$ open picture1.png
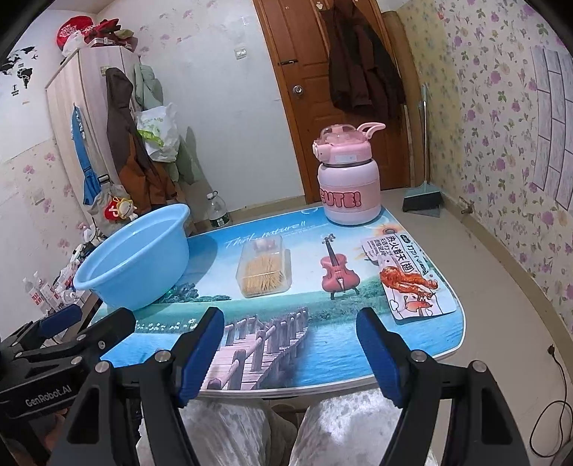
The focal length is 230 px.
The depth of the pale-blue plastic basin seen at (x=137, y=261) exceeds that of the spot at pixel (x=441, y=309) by 2.8 inches.
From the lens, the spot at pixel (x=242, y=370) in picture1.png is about 7.4 inches away.
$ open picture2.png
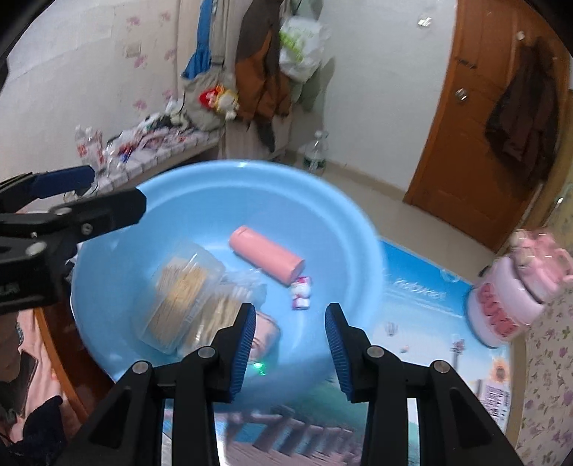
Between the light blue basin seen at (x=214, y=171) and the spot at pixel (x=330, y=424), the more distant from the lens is the light blue basin seen at (x=214, y=171).
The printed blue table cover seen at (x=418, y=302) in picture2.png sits 9.1 inches from the camera.
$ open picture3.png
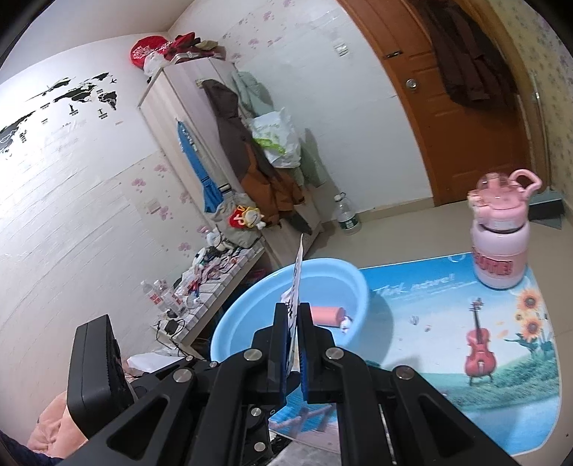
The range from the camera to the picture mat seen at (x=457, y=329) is 9.2 inches.
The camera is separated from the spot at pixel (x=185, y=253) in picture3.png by 56.5 inches.
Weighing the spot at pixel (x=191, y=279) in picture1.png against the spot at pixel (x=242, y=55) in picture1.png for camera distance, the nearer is the spot at pixel (x=191, y=279) in picture1.png.
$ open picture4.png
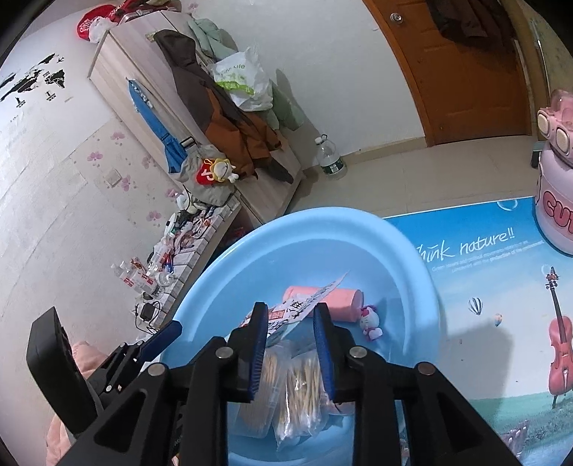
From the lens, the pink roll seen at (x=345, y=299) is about 8.2 inches away.
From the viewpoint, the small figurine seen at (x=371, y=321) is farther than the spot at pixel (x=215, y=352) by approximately 4.5 inches.
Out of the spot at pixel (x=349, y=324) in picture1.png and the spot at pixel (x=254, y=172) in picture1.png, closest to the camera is the spot at pixel (x=349, y=324) in picture1.png.
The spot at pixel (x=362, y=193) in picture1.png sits 13.2 inches from the camera.
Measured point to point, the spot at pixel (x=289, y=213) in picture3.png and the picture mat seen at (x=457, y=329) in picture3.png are 48.1 inches apart.
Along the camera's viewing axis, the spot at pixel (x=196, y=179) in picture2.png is 9.4 inches out.
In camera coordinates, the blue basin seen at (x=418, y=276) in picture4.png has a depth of 4.6 inches.
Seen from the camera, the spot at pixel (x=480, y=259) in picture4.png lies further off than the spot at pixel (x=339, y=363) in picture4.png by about 4.2 inches.
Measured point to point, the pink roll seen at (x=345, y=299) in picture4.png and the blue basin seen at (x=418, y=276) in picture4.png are 4.0 inches apart.
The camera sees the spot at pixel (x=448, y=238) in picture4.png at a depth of 8.7 inches.
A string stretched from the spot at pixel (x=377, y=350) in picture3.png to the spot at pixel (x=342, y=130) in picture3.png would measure 61.8 inches.
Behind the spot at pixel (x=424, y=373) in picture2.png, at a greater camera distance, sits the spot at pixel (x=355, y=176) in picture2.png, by 59.7 inches.
